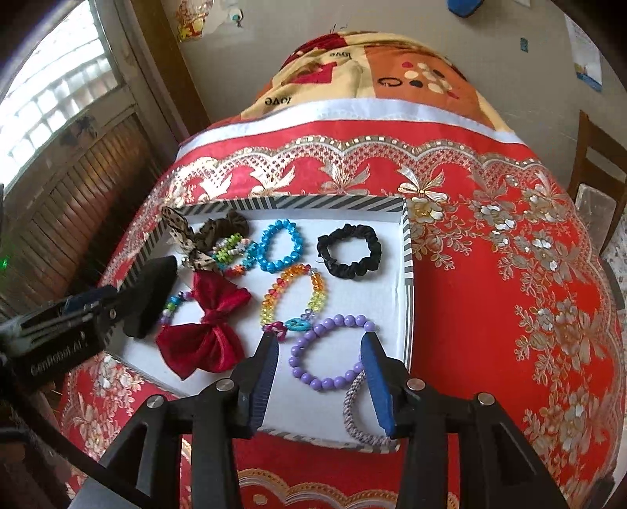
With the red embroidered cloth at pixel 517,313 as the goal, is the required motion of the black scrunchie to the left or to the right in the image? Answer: right
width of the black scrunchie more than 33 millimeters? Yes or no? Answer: Yes.
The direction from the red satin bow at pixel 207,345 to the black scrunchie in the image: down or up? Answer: up
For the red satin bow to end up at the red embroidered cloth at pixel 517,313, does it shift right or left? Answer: right
